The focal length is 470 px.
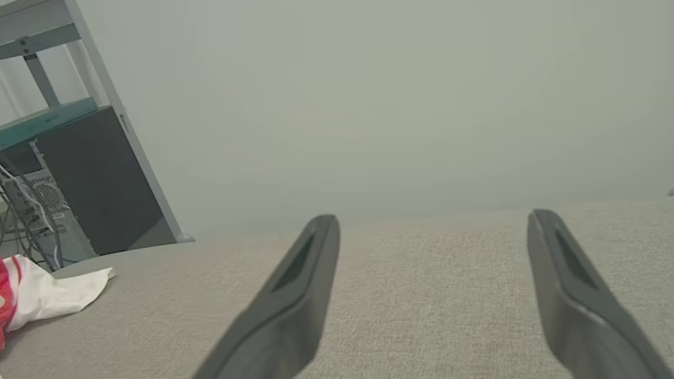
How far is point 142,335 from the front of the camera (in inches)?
16.73

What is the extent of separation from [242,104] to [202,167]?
0.550 ft

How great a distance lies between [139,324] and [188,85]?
1.734 feet

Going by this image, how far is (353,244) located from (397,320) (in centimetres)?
15.8

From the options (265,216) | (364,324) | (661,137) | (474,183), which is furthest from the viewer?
(265,216)

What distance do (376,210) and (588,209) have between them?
1.493ft

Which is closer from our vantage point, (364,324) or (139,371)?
(364,324)

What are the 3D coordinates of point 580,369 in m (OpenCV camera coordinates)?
(0.040, 0.030, 0.072)

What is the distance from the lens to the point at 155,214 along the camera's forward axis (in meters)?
2.011

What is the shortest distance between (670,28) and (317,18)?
1.656ft

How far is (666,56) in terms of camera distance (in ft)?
1.857

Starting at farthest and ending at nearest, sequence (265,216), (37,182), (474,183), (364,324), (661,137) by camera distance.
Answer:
(37,182)
(265,216)
(474,183)
(661,137)
(364,324)

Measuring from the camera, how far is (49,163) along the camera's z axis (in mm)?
1564

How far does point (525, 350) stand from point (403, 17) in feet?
1.787

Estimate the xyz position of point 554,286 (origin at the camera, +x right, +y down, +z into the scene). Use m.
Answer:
(0.039, 0.018, 0.079)

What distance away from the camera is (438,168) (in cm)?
76.0

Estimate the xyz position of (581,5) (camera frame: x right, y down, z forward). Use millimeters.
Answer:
(326, -251, 584)

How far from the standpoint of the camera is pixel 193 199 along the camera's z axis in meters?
0.990

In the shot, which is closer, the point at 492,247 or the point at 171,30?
the point at 492,247

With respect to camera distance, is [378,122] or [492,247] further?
[378,122]

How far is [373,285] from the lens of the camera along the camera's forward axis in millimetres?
387

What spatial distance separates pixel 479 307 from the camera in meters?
0.317

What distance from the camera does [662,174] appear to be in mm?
629
